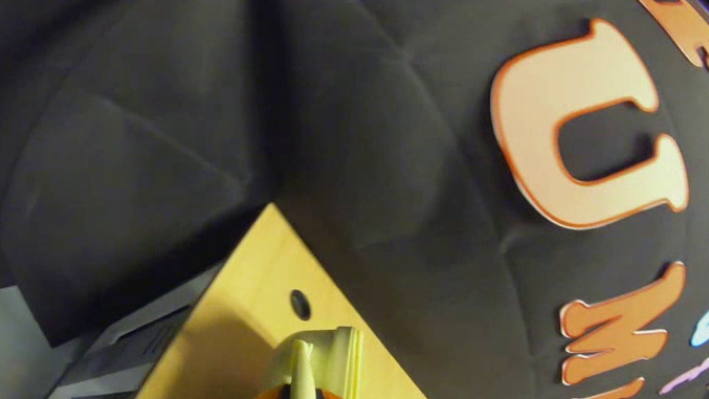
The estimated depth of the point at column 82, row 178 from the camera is 0.439 m.
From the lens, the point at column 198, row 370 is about 0.266 m away.
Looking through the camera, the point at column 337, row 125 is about 0.458 m away.
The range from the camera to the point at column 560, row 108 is 0.369 m.
